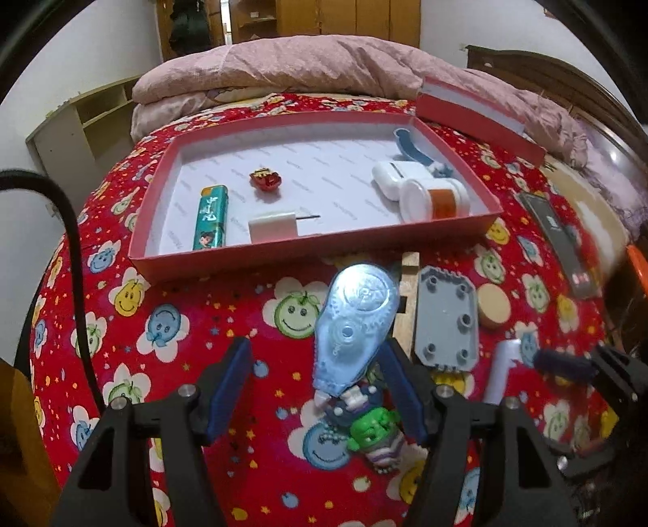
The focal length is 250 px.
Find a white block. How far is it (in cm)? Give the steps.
Position in the image: (273, 228)
Edge pixels: (282, 212), (287, 239)
Span in the image = sqrt((287 - 282)^2 + (239 - 212)^2) = 27 px
Real span ≈ 1.6 cm
Distance = focal length * real span / span in the image = 250 * 1.6 / 27 = 14.8 cm
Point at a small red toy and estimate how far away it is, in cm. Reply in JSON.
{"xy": [265, 181], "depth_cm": 19.0}
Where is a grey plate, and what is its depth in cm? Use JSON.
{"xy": [446, 320], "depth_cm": 13.8}
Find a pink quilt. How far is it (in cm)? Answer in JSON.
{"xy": [304, 69], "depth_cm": 51.7}
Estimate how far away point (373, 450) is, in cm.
9.2
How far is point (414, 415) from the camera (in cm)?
6.7
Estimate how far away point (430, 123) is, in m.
0.36
